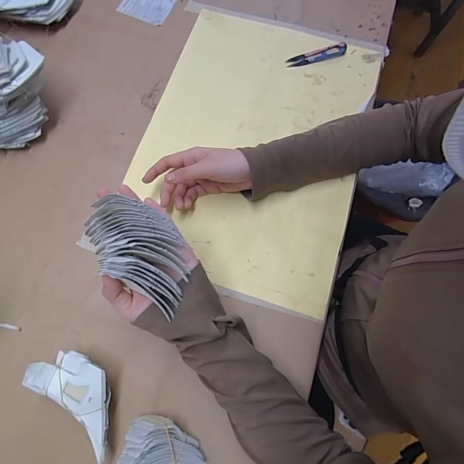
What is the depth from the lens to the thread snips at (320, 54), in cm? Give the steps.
Opposite edges: (286, 65), (347, 47)
True size parallel to the image plane ≈ 10.3 cm
Apparent size = sqrt((347 - 286)^2 + (65 - 47)^2) = 64 px
Focal length ≈ 320 px
Depth = focal length * true size / apparent size = 320 * 10.3 / 64 = 51.5 cm
